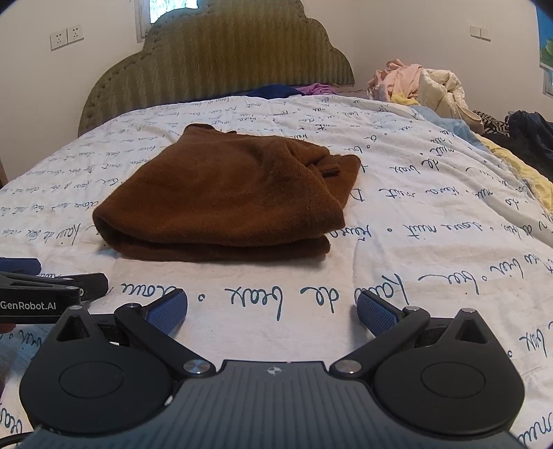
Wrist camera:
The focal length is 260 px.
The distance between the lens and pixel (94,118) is 87 cm.
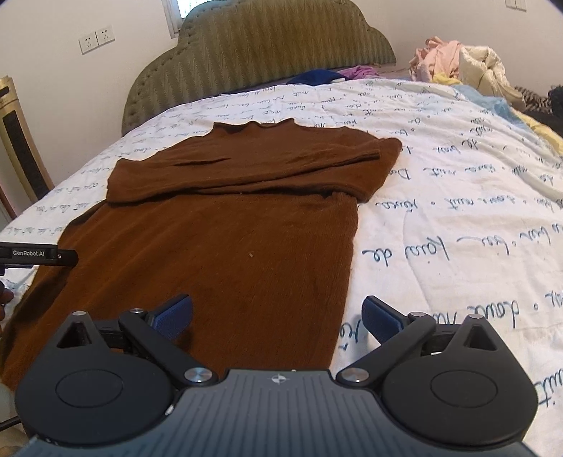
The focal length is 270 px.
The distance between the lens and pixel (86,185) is 44 cm.
